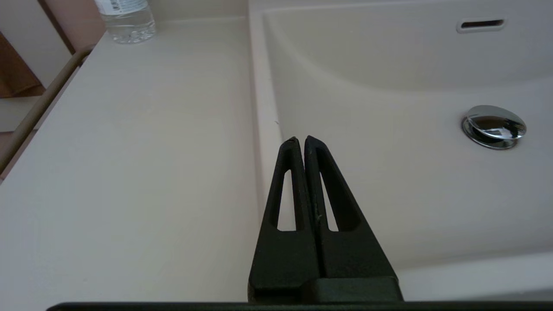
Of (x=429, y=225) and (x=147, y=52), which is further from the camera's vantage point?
(x=147, y=52)

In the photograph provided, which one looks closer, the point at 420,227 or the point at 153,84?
the point at 420,227

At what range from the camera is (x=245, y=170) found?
24.7 centimetres

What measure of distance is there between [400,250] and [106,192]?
0.886 ft

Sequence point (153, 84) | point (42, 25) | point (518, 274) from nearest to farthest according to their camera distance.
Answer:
point (518, 274) < point (153, 84) < point (42, 25)

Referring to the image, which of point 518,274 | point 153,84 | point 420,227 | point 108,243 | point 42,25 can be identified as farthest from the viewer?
point 42,25

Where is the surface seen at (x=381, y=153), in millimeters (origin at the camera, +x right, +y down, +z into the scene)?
(127, -8, 341)

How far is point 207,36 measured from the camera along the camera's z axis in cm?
41.3

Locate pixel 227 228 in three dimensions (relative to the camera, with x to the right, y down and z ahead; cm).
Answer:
(-3.7, 5.1, 21.2)

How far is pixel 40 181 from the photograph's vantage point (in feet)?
0.811

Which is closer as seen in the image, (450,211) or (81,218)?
(81,218)

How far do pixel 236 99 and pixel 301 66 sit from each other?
0.116m

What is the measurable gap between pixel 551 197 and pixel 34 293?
478 millimetres

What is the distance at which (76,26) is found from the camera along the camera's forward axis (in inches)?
18.13

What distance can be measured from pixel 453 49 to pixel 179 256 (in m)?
0.424

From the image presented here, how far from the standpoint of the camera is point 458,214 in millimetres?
291

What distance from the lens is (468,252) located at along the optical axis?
0.265 metres

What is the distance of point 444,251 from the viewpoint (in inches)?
10.45

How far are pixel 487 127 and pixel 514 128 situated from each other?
0.107 ft

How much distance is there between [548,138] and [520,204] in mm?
129

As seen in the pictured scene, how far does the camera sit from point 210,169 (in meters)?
0.250

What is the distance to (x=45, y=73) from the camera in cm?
50.7

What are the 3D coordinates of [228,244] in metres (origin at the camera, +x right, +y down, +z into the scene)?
(-0.035, 0.061, 0.204)
